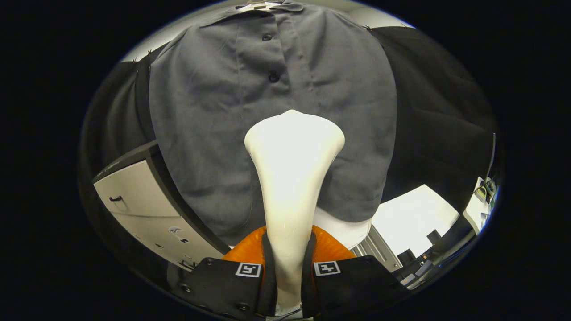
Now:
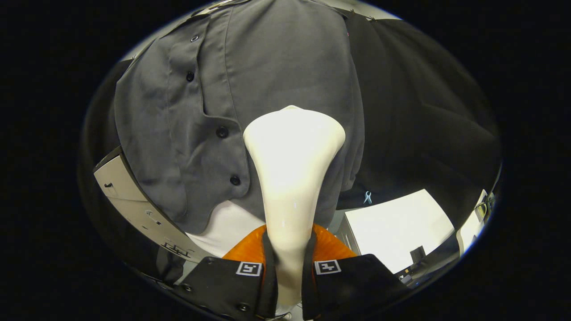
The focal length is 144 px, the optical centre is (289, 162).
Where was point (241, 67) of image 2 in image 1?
[318, 78]
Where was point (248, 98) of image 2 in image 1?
[329, 108]
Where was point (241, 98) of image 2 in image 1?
[324, 107]
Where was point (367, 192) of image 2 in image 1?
hidden
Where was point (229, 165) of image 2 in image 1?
hidden
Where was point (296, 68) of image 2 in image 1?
[361, 88]
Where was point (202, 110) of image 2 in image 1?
hidden
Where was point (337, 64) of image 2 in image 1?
[383, 88]
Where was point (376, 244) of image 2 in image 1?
[394, 234]
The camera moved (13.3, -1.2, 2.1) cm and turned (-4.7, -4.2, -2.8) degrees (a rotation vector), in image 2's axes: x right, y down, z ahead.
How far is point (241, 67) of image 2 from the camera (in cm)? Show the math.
Same point in image 1: (318, 78)
Lens distortion: too large to triangulate
Depth ≈ 14.6 cm
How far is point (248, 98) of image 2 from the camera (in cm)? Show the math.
Same point in image 1: (329, 108)
Lens distortion: too large to triangulate
Depth ≈ 16.3 cm
